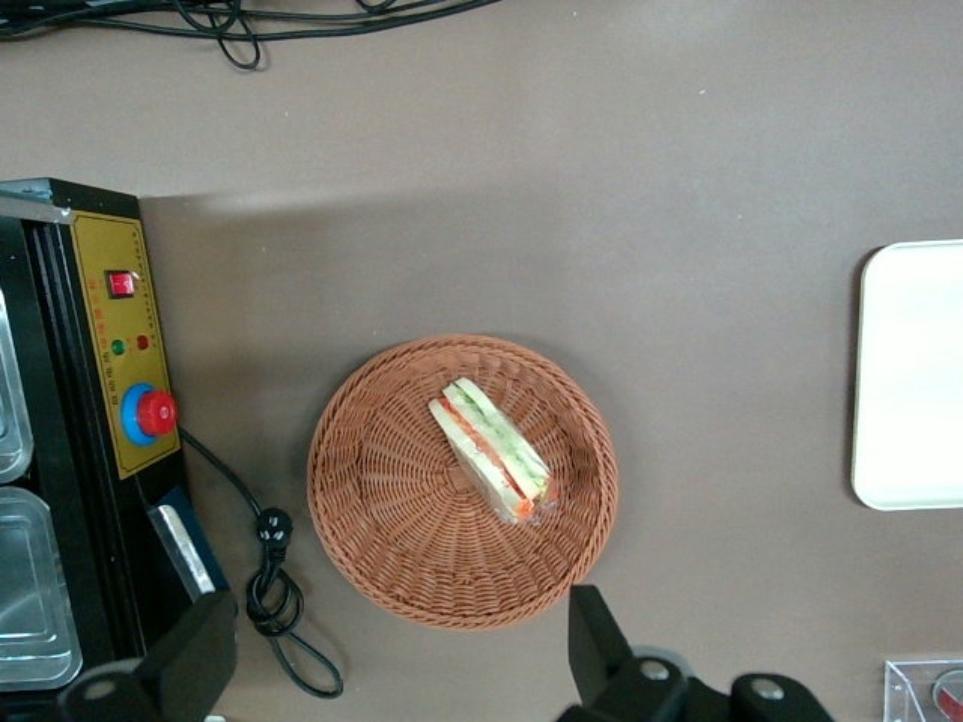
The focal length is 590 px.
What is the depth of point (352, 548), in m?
0.577
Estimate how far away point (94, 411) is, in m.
0.478
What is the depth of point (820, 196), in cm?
54.9
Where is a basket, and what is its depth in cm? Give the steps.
Location: (391, 512)
Endpoints: (307, 482), (617, 482)
Size in the image = 617 − 307 = 310 px
Physical size ≈ 29.3 cm
Depth = focal length × physical size ÷ size in the image = 590 × 29.3 ÷ 310 = 55.8 cm
